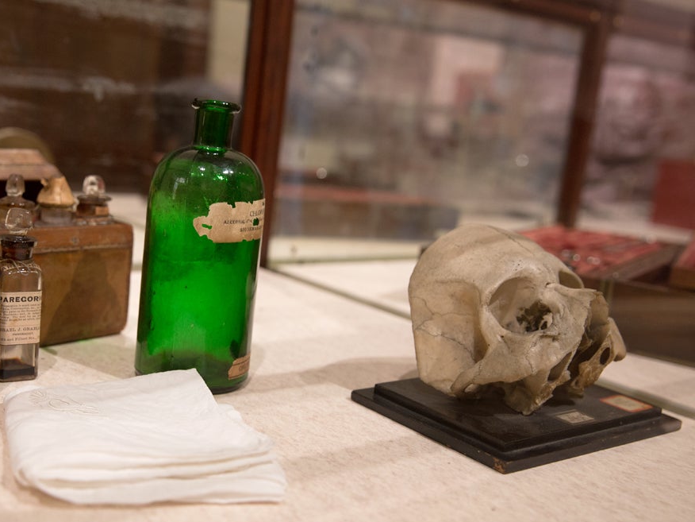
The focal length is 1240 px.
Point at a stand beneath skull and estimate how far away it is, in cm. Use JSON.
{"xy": [517, 430], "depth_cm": 81.8}
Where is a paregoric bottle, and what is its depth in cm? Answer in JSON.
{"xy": [18, 299], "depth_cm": 82.8}
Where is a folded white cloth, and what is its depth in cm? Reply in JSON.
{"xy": [139, 444], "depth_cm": 72.5}
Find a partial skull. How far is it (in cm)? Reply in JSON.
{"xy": [506, 319], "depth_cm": 85.7}
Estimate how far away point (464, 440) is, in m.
0.813
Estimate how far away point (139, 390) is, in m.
0.817
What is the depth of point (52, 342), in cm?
94.8
